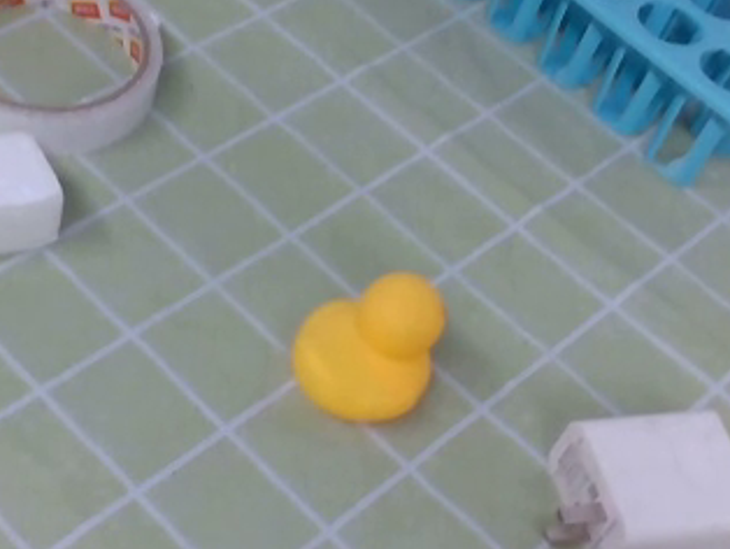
1. Work out how far the rack at (589,36) is from the camera's viewpoint. Report lengths in centimetres.
The depth is 60.2 cm.
2. Is it the spot at pixel (721,410) or the spot at pixel (159,429) that's farther from the camera?
The spot at pixel (721,410) is further away.
3. Which is the far one, the white charger at (656,489) or the spot at pixel (477,264)?
The spot at pixel (477,264) is deeper.
4. I'd like to know the distance between the spot at pixel (677,475) and the rack at (589,36). Report lengths in centimetres.
It comes to 21.5 cm.
